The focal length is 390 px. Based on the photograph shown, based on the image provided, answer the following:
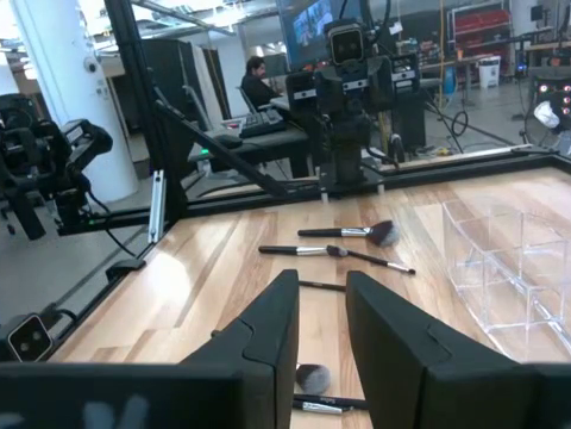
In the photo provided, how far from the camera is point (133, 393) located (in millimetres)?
36

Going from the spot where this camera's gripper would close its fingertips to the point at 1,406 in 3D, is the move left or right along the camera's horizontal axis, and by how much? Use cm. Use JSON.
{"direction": "left", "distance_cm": 3.8}

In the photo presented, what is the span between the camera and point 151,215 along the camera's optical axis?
72.0 centimetres

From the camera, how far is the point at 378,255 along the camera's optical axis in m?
0.501

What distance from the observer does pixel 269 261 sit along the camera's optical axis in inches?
21.19

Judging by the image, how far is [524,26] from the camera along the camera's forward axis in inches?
168.15

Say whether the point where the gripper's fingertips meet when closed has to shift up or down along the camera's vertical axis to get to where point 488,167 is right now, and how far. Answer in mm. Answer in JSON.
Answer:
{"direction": "up", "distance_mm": 105}

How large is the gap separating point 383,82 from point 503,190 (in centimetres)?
28.3

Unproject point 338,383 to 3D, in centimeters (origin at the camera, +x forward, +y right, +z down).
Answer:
(31.1, 4.3, 13.7)

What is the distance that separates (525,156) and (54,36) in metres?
4.175

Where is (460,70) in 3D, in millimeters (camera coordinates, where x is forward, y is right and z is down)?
(4600, 2104, -1719)

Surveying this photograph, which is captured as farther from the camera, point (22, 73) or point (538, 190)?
point (22, 73)

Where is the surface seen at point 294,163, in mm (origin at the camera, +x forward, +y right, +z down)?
(1143, 26, -149)

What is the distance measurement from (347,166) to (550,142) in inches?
118.54

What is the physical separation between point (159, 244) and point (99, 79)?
390.8 cm

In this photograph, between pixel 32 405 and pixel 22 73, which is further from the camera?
pixel 22 73

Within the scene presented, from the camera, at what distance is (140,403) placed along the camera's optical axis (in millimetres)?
36

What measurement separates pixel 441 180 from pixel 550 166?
187 millimetres

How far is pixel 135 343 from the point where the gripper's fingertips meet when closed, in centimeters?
37.1

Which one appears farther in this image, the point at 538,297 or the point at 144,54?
the point at 144,54

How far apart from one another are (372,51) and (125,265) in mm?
491

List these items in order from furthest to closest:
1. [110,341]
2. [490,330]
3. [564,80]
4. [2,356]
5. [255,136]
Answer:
[564,80] > [255,136] > [110,341] > [2,356] > [490,330]

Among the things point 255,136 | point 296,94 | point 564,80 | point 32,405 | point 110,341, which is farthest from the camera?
point 564,80

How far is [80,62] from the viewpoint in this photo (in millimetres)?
3770

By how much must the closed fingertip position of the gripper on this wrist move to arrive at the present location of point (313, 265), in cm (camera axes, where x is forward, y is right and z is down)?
(39.9, 2.6, 4.8)

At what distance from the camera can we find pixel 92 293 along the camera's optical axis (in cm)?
55.9

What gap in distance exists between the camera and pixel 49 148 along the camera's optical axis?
0.725 m
